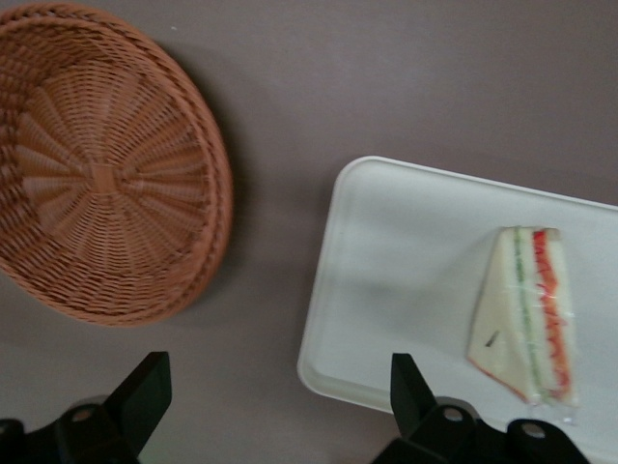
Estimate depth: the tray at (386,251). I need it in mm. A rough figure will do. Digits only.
366
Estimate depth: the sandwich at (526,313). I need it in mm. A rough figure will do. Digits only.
296
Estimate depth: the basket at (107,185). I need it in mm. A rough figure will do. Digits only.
382
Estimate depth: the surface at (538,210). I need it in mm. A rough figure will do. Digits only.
332
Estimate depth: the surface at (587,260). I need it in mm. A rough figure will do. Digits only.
339
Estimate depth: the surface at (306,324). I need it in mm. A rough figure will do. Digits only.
401
